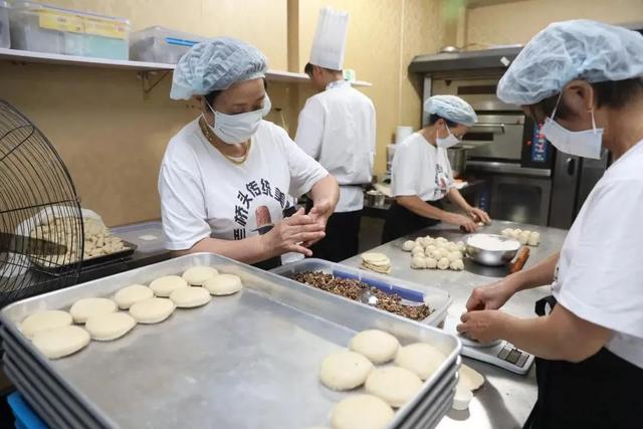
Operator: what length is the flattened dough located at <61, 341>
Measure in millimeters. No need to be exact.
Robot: From one end to the other, the flattened dough located at <61, 341> is roughly 92 millimetres.
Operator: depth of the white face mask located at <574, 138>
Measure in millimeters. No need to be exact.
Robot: The white face mask located at <574, 138> appears at a camera distance of 1039 millimetres.
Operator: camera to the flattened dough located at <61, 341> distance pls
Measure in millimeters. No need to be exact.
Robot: Looking through the camera, the flattened dough located at <61, 341> is about 892 millimetres away.
